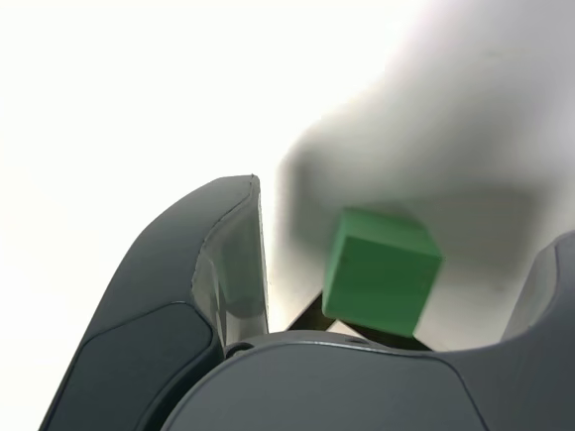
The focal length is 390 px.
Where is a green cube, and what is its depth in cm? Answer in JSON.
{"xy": [384, 261], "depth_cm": 15.6}
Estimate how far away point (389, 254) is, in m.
0.155
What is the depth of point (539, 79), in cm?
15.8
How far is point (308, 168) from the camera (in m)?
0.188
